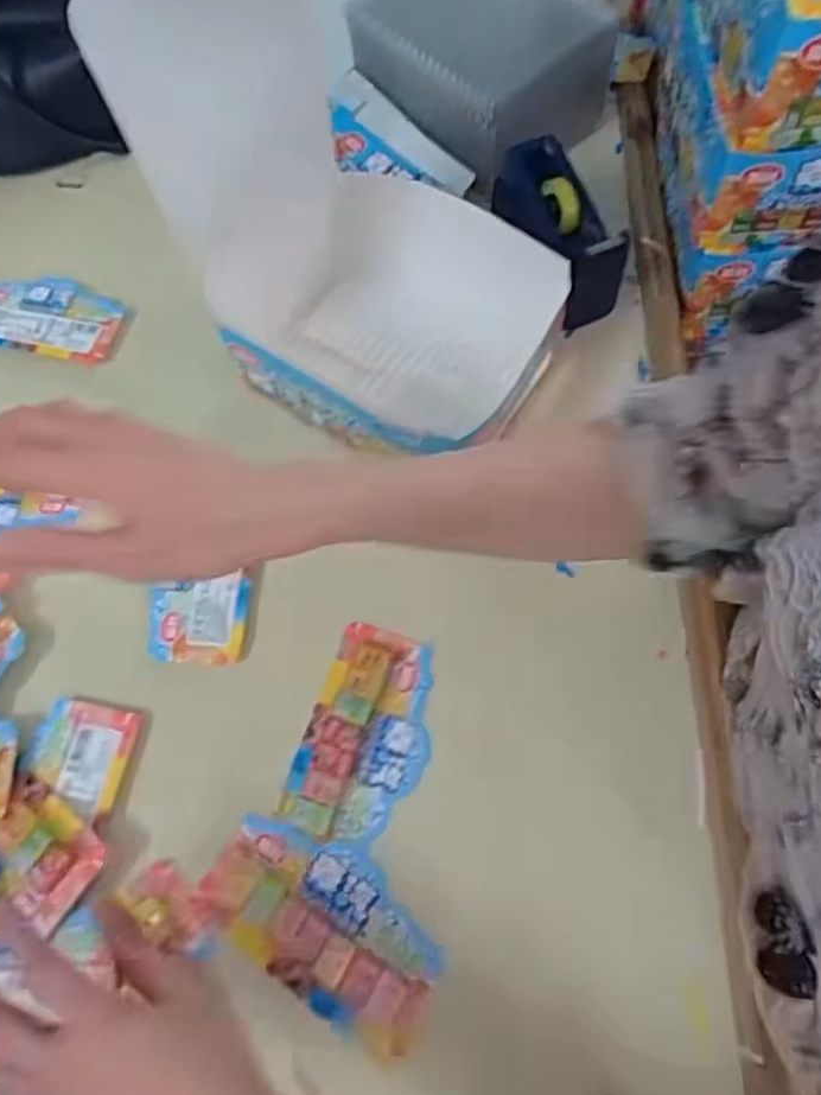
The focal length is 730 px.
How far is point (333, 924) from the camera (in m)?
0.423
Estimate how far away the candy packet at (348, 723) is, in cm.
47.4
